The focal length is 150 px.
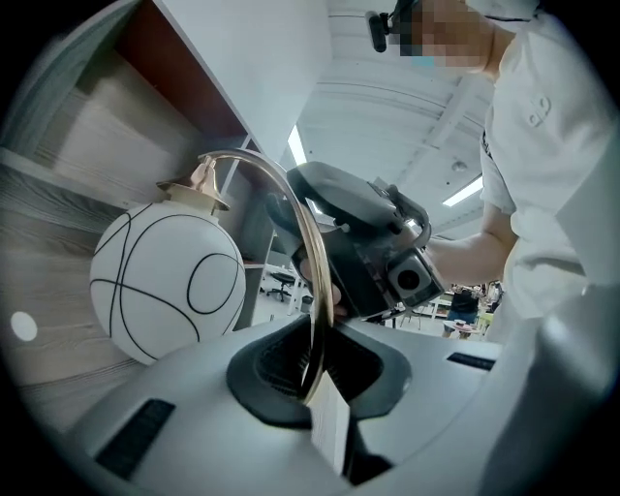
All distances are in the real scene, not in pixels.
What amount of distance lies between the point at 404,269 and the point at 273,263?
2.662 metres

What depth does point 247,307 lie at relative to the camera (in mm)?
451

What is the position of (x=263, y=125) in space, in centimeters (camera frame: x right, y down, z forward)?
(-17.8, -44.3, 43.1)

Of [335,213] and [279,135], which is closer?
[335,213]

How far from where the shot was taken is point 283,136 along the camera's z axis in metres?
0.582

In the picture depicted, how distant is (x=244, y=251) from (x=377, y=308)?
459 millimetres

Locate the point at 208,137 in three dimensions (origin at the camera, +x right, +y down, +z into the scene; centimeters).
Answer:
(-24.1, -25.6, 25.2)

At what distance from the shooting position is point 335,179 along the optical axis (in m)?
0.074

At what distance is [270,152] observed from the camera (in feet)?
1.754

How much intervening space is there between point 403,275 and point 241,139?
35.1 cm

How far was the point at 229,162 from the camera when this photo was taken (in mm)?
236

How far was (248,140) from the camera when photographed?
25.1 cm

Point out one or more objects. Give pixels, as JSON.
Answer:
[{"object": "white globe", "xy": [166, 282]}]

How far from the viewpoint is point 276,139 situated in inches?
21.23

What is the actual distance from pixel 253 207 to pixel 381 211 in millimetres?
484

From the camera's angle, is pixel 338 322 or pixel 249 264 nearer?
pixel 338 322

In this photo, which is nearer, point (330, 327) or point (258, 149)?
point (330, 327)

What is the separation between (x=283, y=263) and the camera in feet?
8.619
